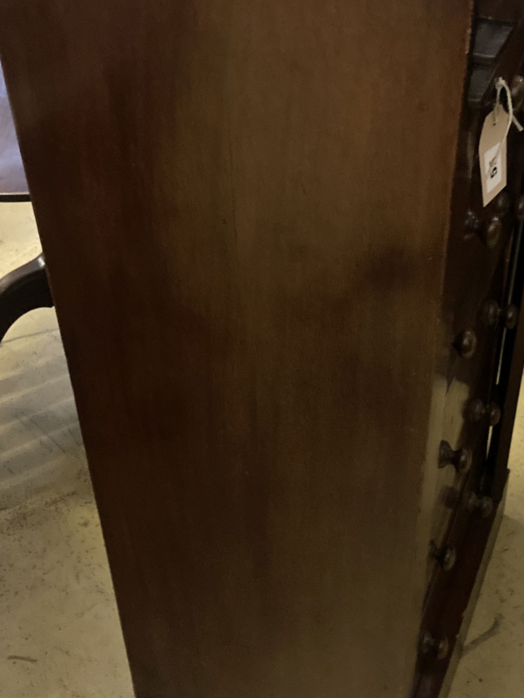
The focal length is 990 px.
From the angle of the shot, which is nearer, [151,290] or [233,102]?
[233,102]

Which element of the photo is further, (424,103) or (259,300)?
(259,300)

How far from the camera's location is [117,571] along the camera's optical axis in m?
1.09

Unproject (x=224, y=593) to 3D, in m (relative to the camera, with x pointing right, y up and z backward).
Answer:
(-0.04, -0.25, -1.04)

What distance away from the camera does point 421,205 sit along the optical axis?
661mm

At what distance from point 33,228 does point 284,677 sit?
1.34 m

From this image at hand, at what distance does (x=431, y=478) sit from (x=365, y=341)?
0.54 ft

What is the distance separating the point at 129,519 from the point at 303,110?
0.53 meters

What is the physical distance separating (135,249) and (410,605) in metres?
0.42

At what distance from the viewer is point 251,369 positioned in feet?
2.71

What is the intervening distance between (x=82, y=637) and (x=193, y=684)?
314 mm

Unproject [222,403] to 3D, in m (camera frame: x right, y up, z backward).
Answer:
(-0.03, -0.05, -0.87)

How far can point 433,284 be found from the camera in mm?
695

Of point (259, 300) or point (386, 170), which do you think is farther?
point (259, 300)

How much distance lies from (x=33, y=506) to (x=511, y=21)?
1.25 m

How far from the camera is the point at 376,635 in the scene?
3.21 ft

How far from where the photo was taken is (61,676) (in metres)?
1.39

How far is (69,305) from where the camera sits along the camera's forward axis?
87 centimetres

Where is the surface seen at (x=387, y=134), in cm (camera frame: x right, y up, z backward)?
(8, 14, -64)

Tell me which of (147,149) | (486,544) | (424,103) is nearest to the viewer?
(424,103)

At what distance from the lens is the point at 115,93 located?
70cm

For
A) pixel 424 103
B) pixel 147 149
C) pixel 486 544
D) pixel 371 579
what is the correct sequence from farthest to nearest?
pixel 486 544 → pixel 371 579 → pixel 147 149 → pixel 424 103

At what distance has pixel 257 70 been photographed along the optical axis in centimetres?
64
